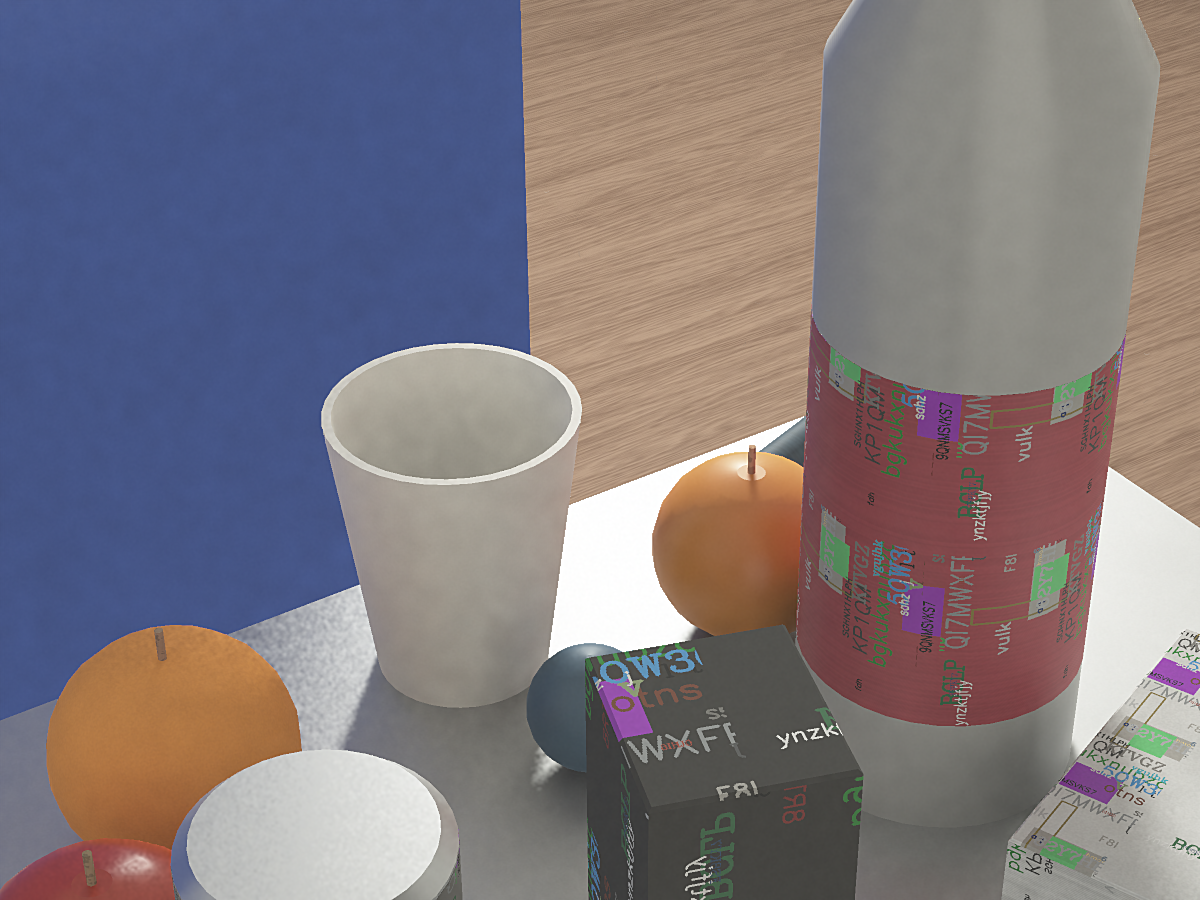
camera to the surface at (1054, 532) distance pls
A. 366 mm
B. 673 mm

B

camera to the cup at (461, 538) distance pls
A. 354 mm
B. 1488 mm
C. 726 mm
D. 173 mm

C

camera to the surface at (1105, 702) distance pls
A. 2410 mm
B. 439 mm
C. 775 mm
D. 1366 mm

C

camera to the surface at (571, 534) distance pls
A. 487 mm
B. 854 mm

B

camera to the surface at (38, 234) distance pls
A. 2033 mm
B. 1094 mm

B

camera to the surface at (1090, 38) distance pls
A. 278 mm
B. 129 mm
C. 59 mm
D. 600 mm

D

